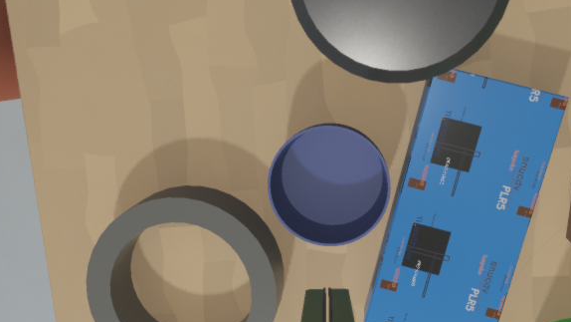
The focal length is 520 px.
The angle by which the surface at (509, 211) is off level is 0 deg.
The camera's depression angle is 75 deg.
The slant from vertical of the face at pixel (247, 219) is 0 deg.
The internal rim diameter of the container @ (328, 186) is 5.7 centimeters.
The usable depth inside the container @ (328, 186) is 2.2 centimeters.
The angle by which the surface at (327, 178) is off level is 0 deg.
